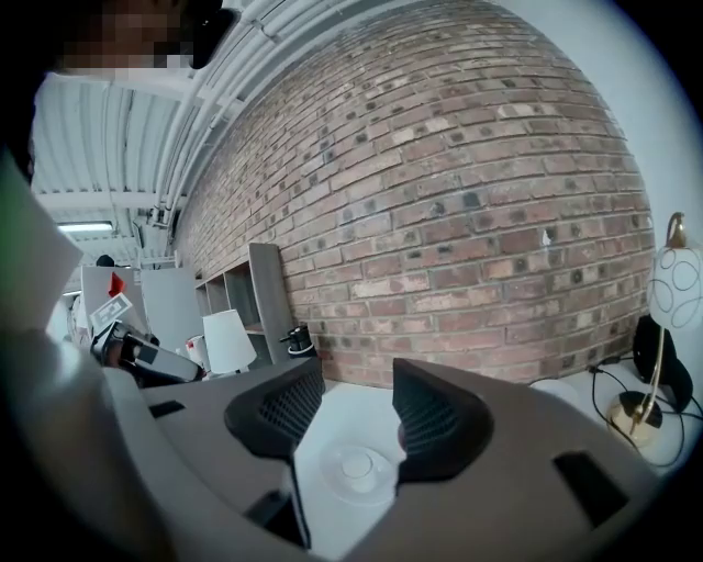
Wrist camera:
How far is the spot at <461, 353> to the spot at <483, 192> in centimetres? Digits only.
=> 41.6
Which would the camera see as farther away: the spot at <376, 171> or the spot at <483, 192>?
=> spot at <376, 171>
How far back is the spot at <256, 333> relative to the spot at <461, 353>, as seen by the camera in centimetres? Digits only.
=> 18.9
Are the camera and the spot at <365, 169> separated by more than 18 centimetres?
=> yep
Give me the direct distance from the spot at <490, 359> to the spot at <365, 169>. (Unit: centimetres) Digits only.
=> 64.3
